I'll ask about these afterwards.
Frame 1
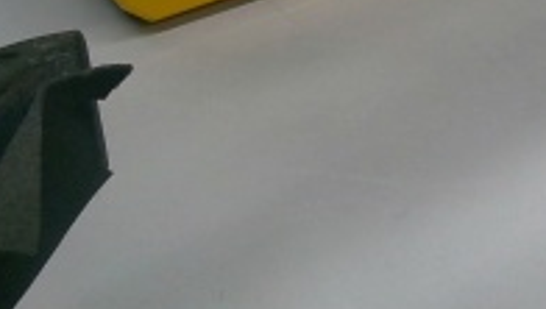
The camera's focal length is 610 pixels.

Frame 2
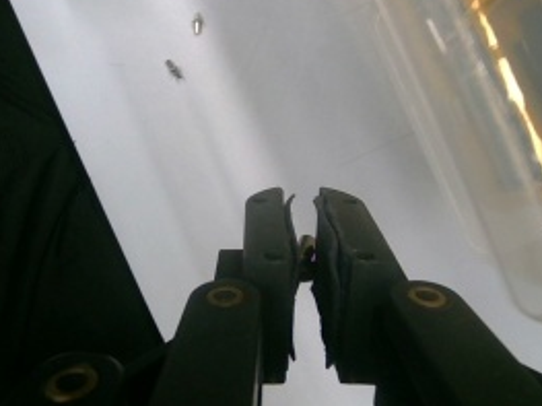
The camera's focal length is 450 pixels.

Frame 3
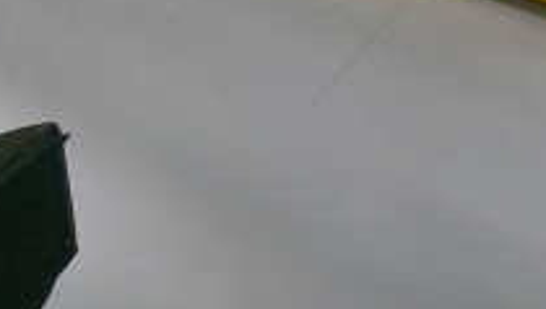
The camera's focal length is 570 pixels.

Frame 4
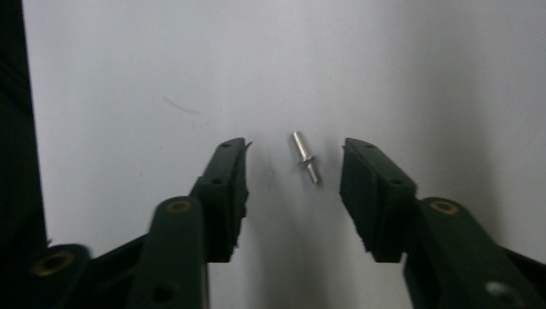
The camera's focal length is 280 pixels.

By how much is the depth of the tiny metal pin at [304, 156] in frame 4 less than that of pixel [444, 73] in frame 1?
125mm

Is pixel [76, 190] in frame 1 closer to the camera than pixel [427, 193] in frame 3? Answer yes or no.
yes

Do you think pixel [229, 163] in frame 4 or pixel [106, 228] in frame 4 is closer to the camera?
pixel [229, 163] in frame 4

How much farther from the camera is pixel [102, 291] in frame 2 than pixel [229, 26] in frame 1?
200mm

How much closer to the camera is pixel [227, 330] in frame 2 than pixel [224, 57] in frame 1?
185mm

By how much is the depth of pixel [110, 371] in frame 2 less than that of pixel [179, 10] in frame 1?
201mm

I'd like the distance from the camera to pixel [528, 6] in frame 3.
roughly 227mm

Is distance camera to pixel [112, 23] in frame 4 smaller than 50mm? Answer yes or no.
no

